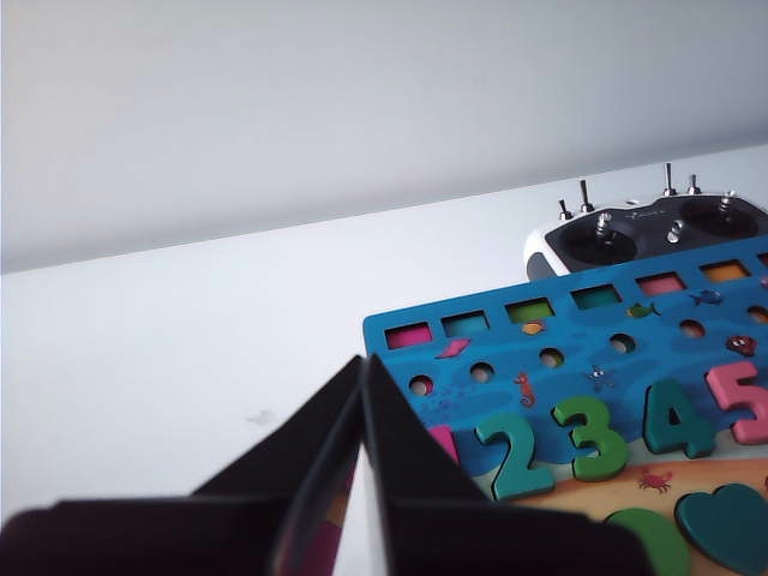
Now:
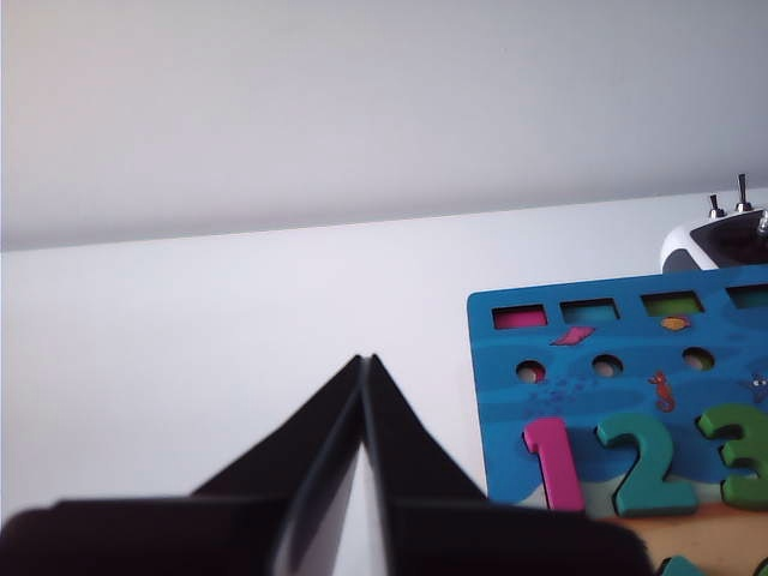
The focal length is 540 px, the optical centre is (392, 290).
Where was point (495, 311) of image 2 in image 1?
[387, 332]
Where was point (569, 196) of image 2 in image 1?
[448, 191]
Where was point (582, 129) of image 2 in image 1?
[453, 130]
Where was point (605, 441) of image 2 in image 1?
[483, 439]
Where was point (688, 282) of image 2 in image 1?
[541, 290]
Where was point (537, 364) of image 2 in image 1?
[426, 377]
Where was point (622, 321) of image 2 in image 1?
[491, 330]
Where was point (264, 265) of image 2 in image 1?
[161, 289]
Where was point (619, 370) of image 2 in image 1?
[492, 374]
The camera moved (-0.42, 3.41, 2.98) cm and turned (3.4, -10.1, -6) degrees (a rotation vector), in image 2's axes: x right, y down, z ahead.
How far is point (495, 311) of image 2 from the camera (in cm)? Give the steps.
In image 1: (387, 332)
Lens distortion: small
Without the rotation = (387, 332) rotated by (-3.4, 10.1, 6) degrees = (477, 370)
Disparity in y = 370 - 311 = 59 px
Pixels from centre = 370 - 290 = 80 px
Depth = (focal length * move down - pixels from centre * move ahead) / disparity = (540 * 3.41 - 80 * 2.98) / 59 = (1841.4 - 238.4) / 59 = 1603 / 59 = 27.2 cm
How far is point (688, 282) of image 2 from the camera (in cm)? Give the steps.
In image 1: (541, 290)
Lens distortion: small
Without the rotation = (541, 290) rotated by (-3.4, 10.1, 6) degrees = (648, 345)
Disparity in y = 345 - 282 = 63 px
Pixels from centre = 345 - 290 = 55 px
Depth = (focal length * move down - pixels from centre * move ahead) / disparity = (540 * 3.41 - 55 * 2.98) / 63 = (1841.4 - 163.9) / 63 = 1677.5 / 63 = 26.6 cm
